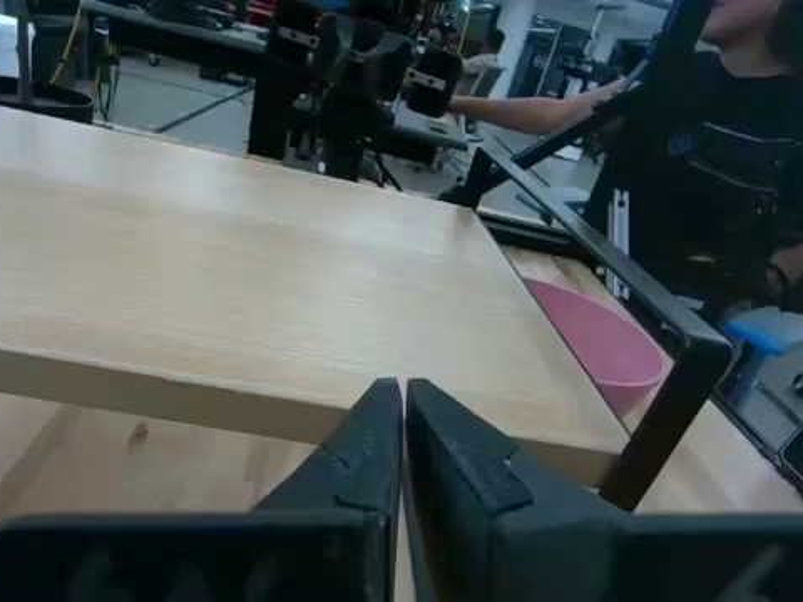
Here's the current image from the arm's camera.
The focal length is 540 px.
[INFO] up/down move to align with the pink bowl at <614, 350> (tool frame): down: 11.8 cm
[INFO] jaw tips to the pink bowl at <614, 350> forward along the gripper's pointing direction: 28.3 cm
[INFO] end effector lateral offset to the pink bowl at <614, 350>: right: 18.9 cm
